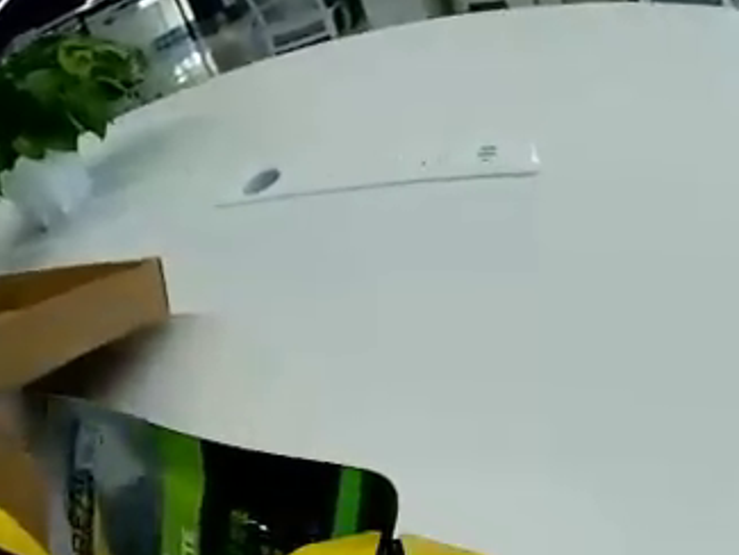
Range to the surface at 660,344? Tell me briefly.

The surface at 660,344 lies at roughly 19.1cm from the camera.

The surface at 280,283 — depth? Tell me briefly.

The surface at 280,283 is at a depth of 31.8cm.

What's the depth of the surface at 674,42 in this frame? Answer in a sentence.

The surface at 674,42 has a depth from the camera of 46.6cm.

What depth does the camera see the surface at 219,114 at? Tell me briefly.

The camera depth at the surface at 219,114 is 73.3cm.

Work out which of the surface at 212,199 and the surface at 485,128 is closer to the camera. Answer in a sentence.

Of the surface at 485,128 and the surface at 212,199, the one nearer the lens is the surface at 485,128.

